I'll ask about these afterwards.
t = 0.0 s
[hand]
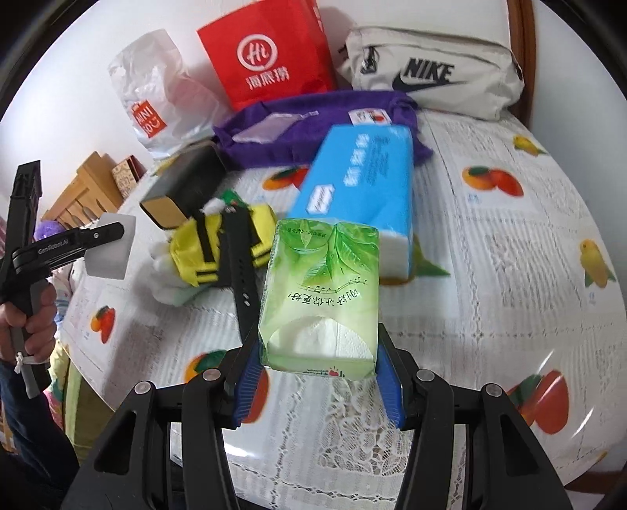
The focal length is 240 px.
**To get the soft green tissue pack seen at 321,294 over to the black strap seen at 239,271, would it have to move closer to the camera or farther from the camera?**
farther

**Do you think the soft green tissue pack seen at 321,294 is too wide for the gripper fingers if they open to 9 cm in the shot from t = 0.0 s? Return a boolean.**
false

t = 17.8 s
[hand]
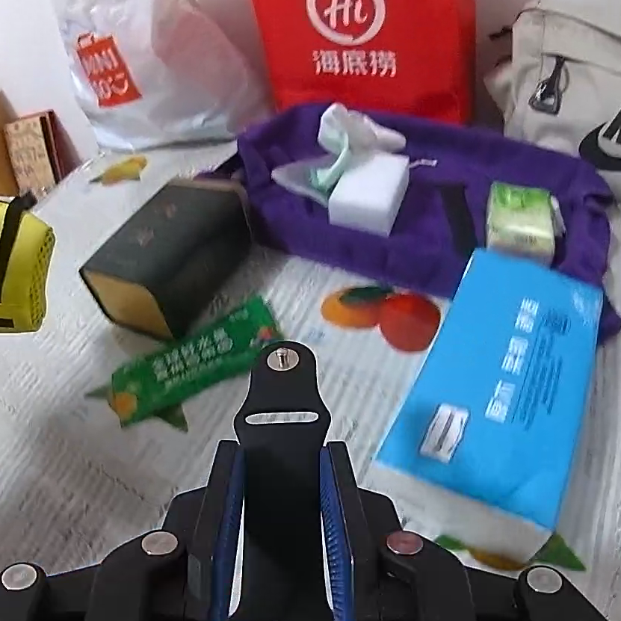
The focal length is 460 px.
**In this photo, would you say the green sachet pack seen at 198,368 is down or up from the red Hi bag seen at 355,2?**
down

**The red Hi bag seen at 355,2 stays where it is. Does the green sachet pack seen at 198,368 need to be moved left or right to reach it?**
right

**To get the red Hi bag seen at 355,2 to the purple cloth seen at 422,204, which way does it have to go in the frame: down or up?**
down

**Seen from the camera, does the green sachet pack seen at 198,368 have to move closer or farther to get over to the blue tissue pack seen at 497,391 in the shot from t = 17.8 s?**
closer

